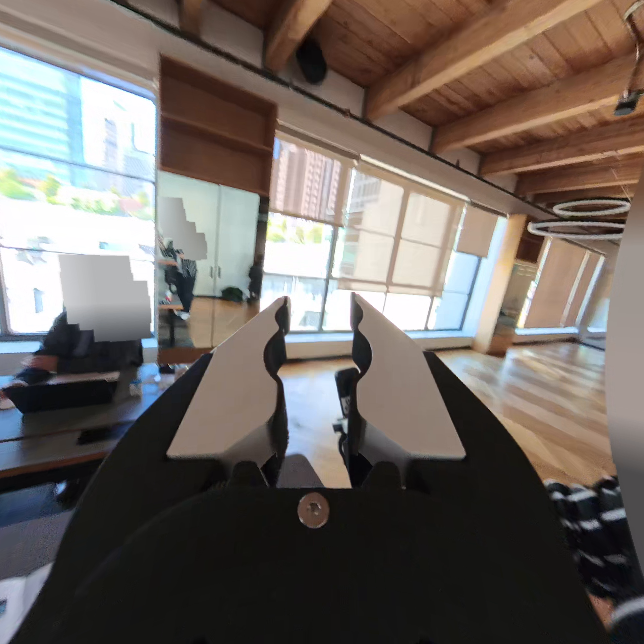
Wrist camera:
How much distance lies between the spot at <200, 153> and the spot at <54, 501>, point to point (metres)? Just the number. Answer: 2.80
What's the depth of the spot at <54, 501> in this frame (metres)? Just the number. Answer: 1.45
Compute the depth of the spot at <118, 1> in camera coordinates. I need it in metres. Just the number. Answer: 1.80
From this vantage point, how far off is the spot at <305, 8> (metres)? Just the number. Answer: 1.91
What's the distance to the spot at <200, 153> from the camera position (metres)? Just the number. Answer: 2.55
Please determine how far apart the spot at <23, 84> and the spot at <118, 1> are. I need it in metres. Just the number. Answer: 1.09
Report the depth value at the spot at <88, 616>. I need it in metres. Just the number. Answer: 0.04
